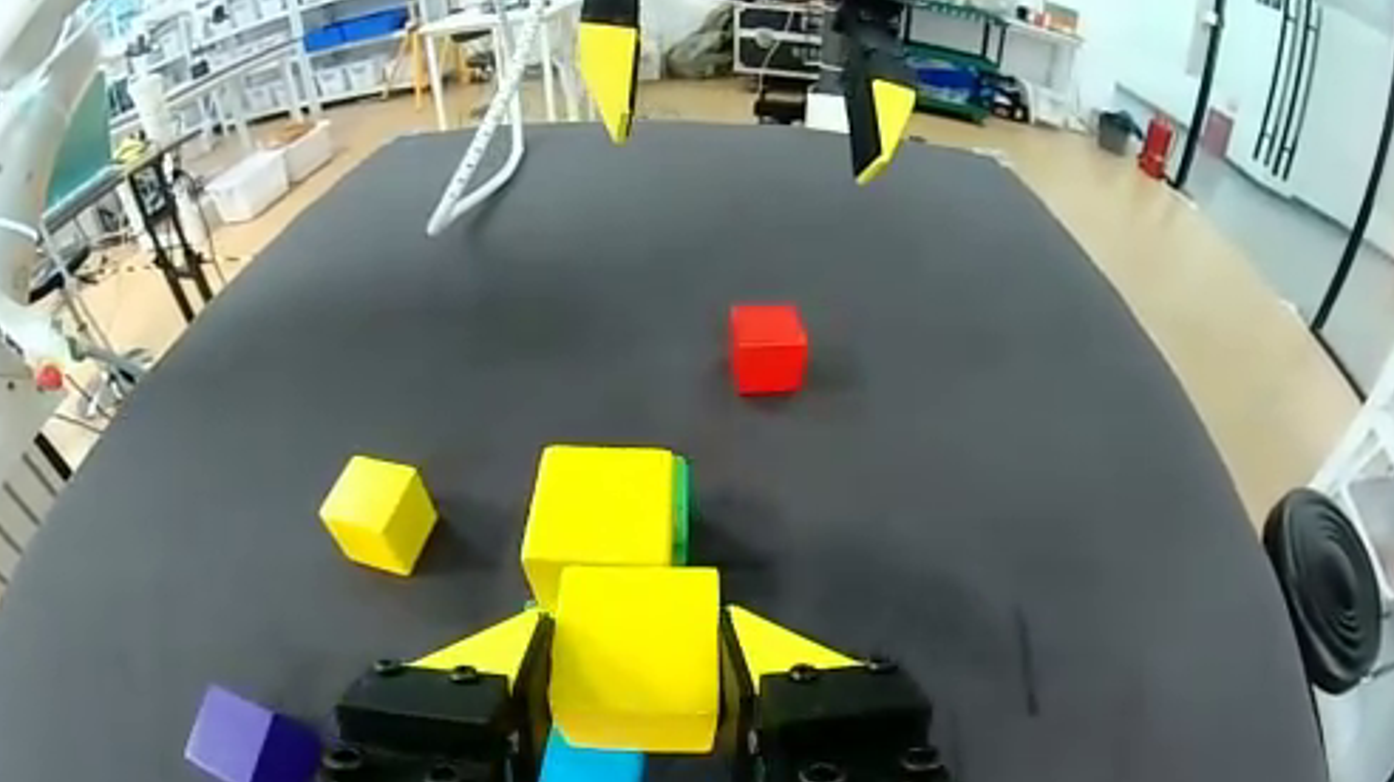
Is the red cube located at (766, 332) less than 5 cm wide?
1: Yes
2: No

1: Yes

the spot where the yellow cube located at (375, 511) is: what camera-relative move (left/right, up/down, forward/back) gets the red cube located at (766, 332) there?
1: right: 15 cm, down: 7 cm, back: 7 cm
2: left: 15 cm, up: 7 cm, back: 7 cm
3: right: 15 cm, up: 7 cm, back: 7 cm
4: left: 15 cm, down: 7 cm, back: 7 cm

4: left: 15 cm, down: 7 cm, back: 7 cm

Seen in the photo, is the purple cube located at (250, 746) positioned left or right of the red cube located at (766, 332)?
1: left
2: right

1: left

